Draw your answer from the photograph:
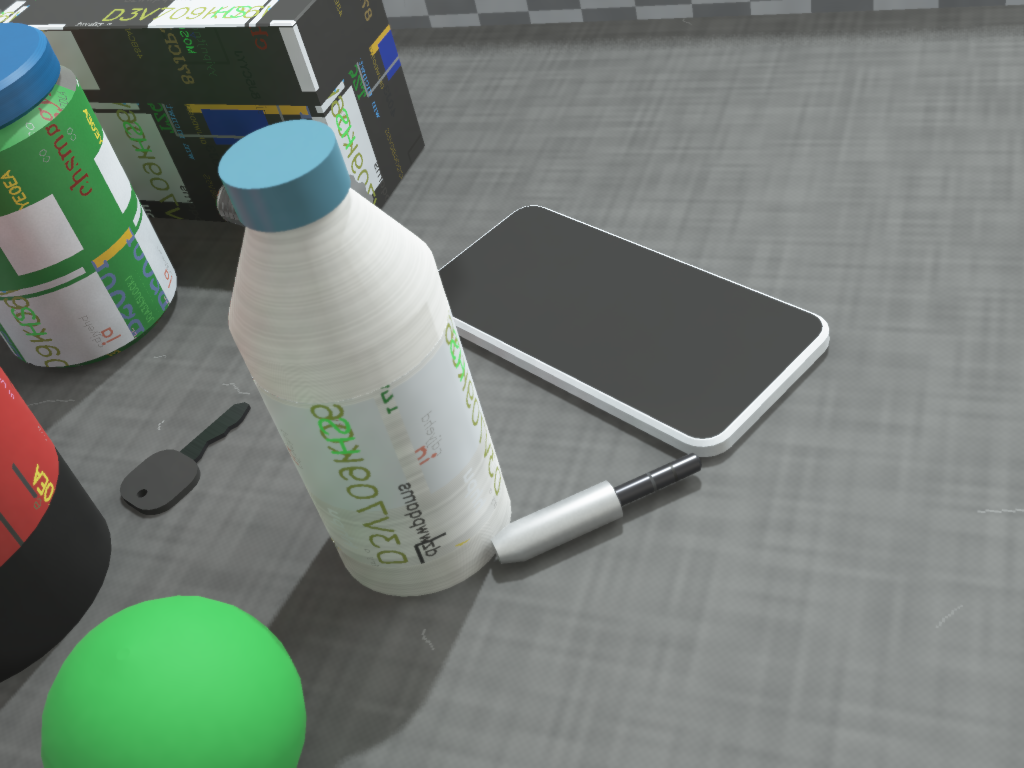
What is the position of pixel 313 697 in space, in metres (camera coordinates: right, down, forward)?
(-0.059, 0.093, 0.345)

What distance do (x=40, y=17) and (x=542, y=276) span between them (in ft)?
0.826

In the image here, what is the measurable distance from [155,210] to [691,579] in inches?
13.27

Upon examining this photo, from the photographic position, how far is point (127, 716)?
0.904 ft

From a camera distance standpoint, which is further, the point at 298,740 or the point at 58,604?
the point at 58,604

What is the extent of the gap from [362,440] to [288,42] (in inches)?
8.23

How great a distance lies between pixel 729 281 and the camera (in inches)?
16.88

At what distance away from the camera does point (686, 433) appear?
379mm

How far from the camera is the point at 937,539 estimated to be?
340 millimetres

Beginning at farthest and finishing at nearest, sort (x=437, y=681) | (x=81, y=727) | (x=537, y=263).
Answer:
(x=537, y=263), (x=437, y=681), (x=81, y=727)

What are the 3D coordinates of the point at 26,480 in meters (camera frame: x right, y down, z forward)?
(-0.149, 0.030, 0.359)

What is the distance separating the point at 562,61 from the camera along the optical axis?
59.1 centimetres

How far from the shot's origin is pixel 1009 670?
306 mm

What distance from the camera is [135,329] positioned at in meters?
0.482

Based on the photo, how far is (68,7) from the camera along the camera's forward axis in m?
0.508

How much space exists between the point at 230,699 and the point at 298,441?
7.4 cm

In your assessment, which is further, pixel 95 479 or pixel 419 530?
pixel 95 479
